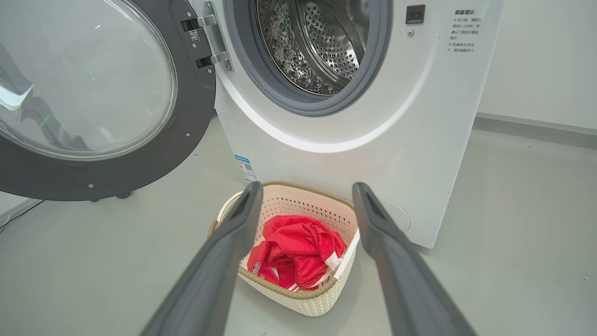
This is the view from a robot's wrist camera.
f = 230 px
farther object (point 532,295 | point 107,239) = point 107,239
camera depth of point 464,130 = 31 cm
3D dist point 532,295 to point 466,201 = 25 cm
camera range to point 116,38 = 36 cm
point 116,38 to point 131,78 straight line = 7 cm
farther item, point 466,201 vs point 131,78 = point 466,201
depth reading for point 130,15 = 37 cm
